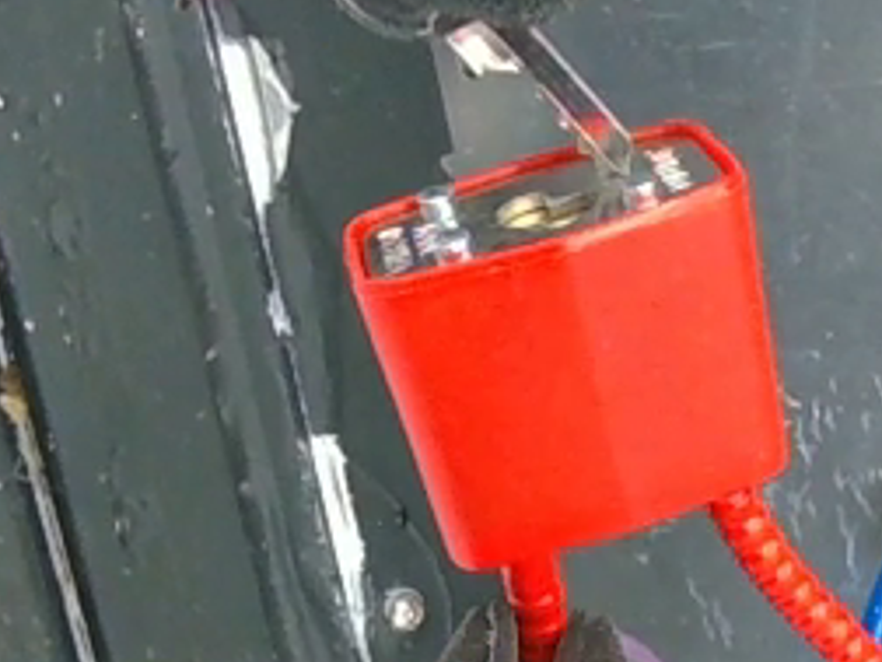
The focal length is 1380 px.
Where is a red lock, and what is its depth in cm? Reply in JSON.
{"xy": [575, 341], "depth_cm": 11.3}
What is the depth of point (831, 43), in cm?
47.9
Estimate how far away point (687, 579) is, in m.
0.426
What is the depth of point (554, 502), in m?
0.121
